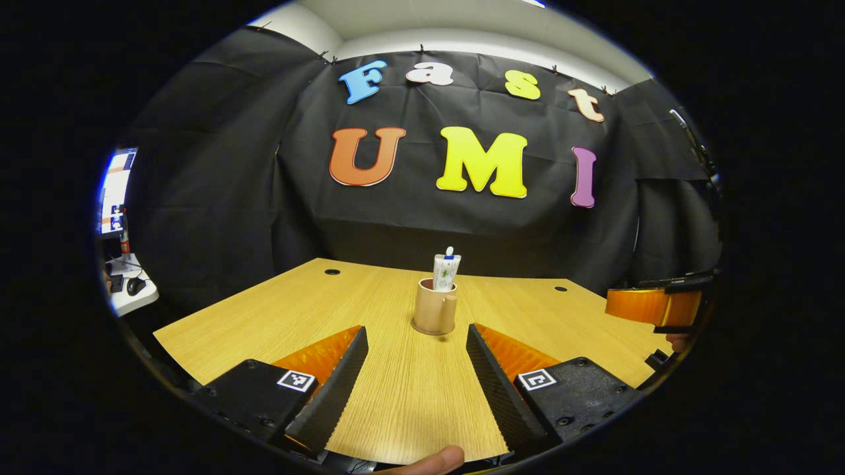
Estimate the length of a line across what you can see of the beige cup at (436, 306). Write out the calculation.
Actual size ≈ 7.5 cm
Opposite edges: (415, 303), (455, 310)
Size in the image = √((455 - 415)² + (310 - 303)²) = 41 px
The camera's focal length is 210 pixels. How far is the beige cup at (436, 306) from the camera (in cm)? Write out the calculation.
Distance = focal length · actual size / size in the image = 210 · 7.5 / 41 = 38.4 cm
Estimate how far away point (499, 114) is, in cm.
68.9
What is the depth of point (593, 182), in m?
0.661
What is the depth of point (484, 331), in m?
0.134
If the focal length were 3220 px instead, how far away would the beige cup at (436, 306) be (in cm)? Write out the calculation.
Distance = focal length · actual size / size in the image = 3220 · 7.5 / 41 = 589.0 cm
